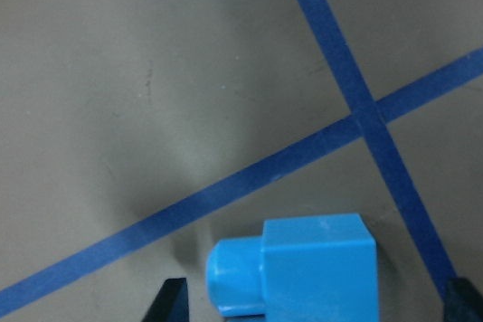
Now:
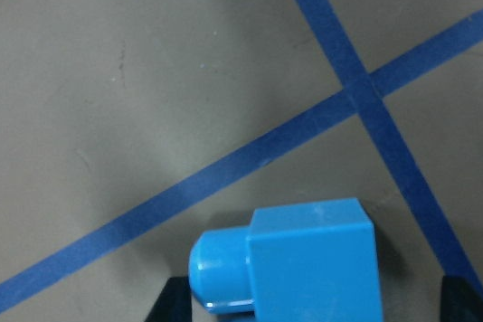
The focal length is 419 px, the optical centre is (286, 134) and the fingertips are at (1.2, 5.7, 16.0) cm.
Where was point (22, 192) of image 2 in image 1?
[48, 196]
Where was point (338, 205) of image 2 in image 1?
[342, 220]
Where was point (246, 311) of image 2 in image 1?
[257, 314]
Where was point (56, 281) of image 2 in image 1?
[76, 279]
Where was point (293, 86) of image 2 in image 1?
[306, 109]
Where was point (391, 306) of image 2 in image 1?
[384, 313]
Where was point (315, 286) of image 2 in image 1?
[321, 294]
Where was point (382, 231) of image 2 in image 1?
[380, 244]
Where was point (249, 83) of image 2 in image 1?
[265, 105]
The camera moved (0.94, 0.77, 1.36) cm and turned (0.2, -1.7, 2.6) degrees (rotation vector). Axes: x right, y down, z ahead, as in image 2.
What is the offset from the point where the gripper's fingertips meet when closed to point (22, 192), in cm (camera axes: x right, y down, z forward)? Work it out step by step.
Match in image 1: (48, 196)
Lens distortion: small
With the camera's turn undone = (48, 196) rotated by (-0.2, 1.7, -2.6) degrees = (67, 207)
Shift in x = 67 - 22 = 45 px
Pixels from centre = 67 - 286 = -219 px
Depth = (focal length * move right - pixels from centre * move ahead) / shift = (419 * 0.94 - (-219) * 1.36) / 45 = (393.86 - (-297.84)) / 45 = 691.7 / 45 = 15.4 cm
Right of the camera = (x - centre x) * depth / focal length = (22 - 286) * 15.4 / 419 = -9.7 cm
Down from the camera = (y - centre y) * depth / focal length = (192 - 134) * 15.4 / 419 = 2.1 cm
From the fingertips = (right, down, depth) - fingertips = (-9.7, 2.1, 15.4) - (1.2, 5.7, 16.0) = (-10.9, -3.6, -0.6) cm
Between the fingers? no
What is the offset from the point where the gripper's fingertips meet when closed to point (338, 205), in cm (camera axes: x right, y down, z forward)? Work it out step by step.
Match in image 1: (342, 220)
Lens distortion: small
With the camera's turn undone = (342, 220) rotated by (-0.2, 1.7, -2.6) degrees = (359, 219)
Shift in x = 359 - 338 = 21 px
Pixels from centre = 359 - 286 = 73 px
Depth = (focal length * move right - pixels from centre * move ahead) / shift = (419 * 0.94 - 73 * 1.36) / 21 = (393.86 - 99.28) / 21 = 294.58 / 21 = 14.0 cm
Right of the camera = (x - centre x) * depth / focal length = (338 - 286) * 14.0 / 419 = 1.7 cm
Down from the camera = (y - centre y) * depth / focal length = (205 - 134) * 14.0 / 419 = 2.4 cm
From the fingertips = (right, down, depth) - fingertips = (1.7, 2.4, 14.0) - (1.2, 5.7, 16.0) = (0.5, -3.3, -2.0) cm
Between the fingers? no
